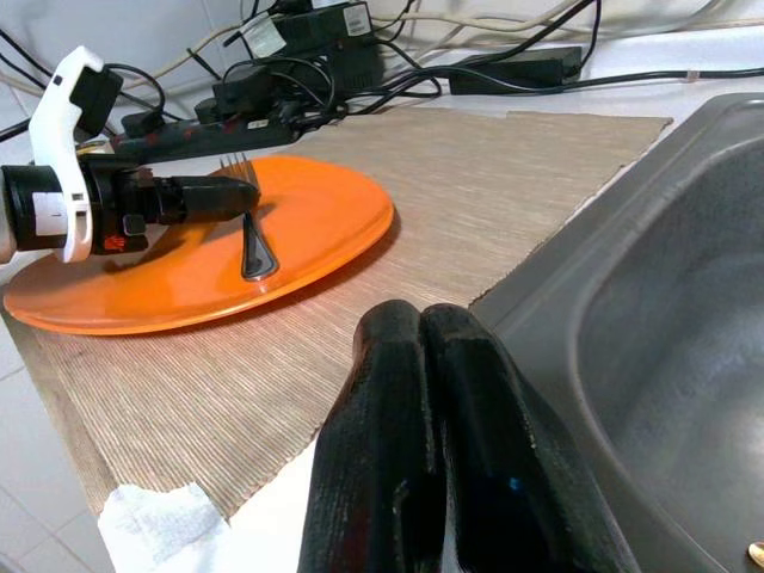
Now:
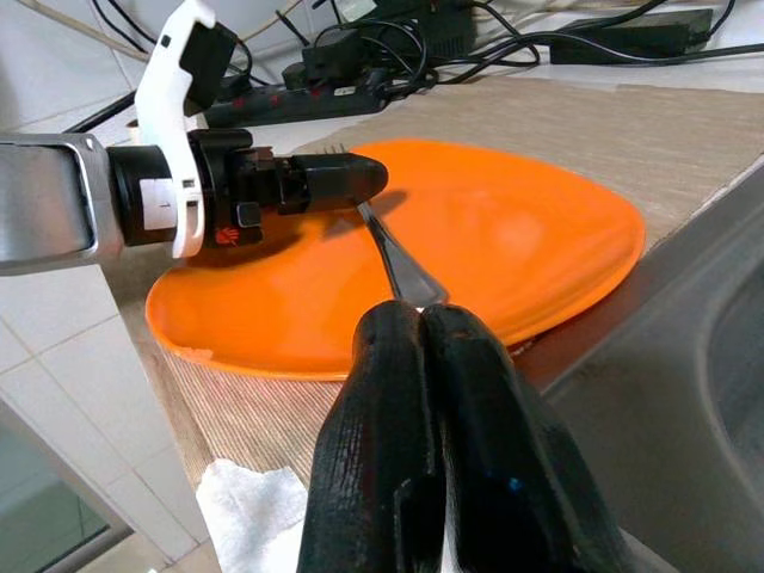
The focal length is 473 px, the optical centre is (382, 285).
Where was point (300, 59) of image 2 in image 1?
[212, 94]
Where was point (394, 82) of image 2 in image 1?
[306, 115]
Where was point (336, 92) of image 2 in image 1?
[249, 125]
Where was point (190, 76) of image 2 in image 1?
[80, 110]
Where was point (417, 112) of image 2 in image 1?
[328, 142]
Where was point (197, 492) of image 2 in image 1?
[99, 521]
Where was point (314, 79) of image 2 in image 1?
[227, 113]
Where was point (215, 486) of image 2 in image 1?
[118, 512]
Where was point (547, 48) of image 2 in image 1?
[447, 80]
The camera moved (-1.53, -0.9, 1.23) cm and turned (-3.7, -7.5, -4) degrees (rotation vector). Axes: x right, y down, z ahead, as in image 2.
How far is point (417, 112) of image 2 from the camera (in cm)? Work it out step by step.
In image 1: (328, 142)
Lens distortion: small
Corrected for the turn = (328, 142) rotated by (3.7, 7.5, 4) degrees = (401, 107)
Disparity in x = 401 - 417 = -16 px
Pixels from centre = 401 - 382 = 19 px
Depth = (focal length × move right - pixels from centre × move ahead) / disparity = (473 × (-1.53) - 19 × 1.23) / (-16) = (-723.69 - 23.37) / (-16) = -747.06 / (-16) = 46.7 cm
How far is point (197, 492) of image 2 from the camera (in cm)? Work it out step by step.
In image 1: (99, 521)
Lens distortion: small
Corrected for the turn = (99, 521) rotated by (3.7, 7.5, 4) degrees = (171, 454)
Disparity in y = 454 - 492 = -38 px
Pixels from centre = 454 - 285 = 169 px
Depth = (focal length × move down - pixels from centre × move ahead) / disparity = (473 × (-0.9) - 169 × 1.23) / (-38) = (-425.7 - 207.87) / (-38) = -633.57 / (-38) = 16.7 cm
